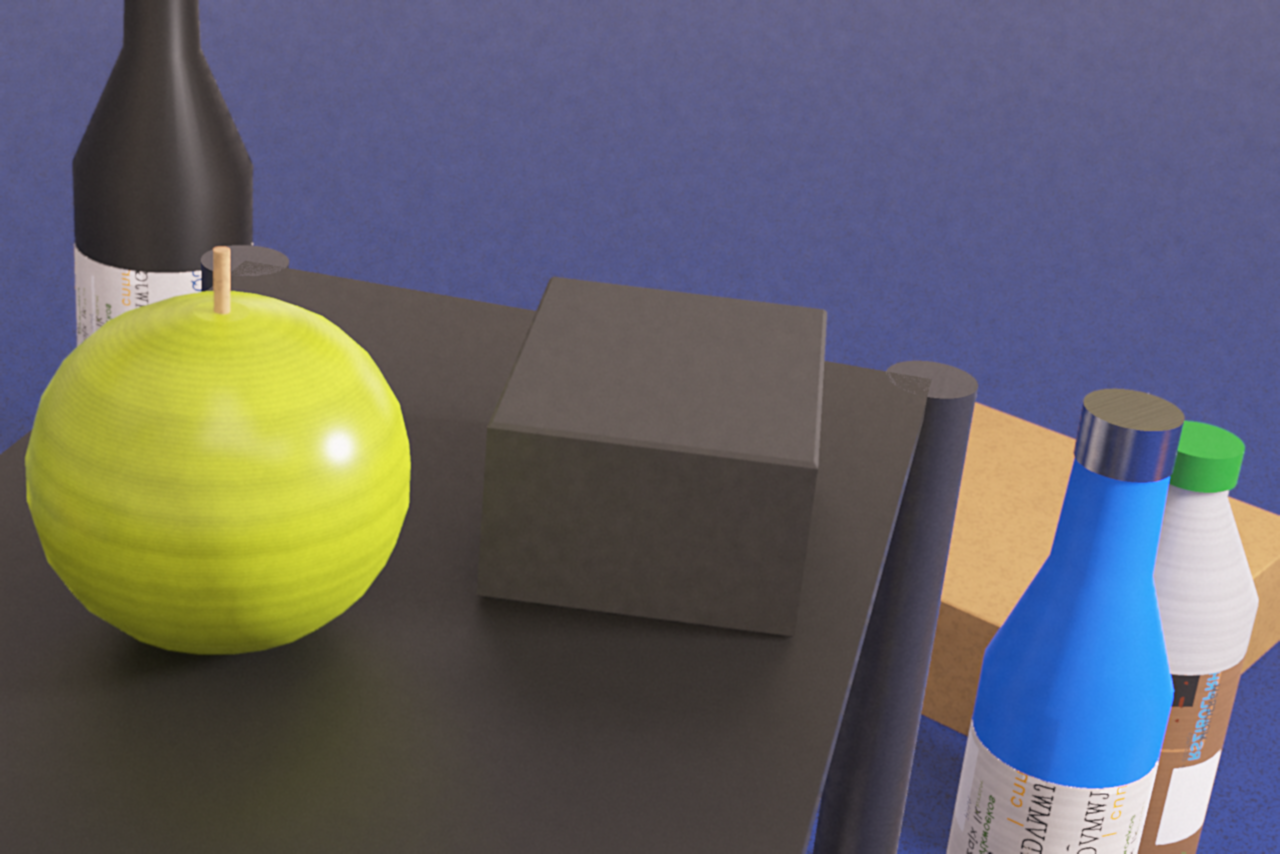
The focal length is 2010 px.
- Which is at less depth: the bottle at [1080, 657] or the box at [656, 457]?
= box
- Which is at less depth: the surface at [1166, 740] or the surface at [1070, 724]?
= surface at [1070, 724]
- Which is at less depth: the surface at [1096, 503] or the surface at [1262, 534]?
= surface at [1096, 503]
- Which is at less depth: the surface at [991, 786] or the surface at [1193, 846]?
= surface at [991, 786]
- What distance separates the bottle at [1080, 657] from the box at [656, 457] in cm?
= 31.6
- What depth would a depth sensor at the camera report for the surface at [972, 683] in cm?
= 84.5
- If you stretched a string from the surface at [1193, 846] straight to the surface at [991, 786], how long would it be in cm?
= 14.6
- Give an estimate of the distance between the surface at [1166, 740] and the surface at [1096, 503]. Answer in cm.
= 14.7
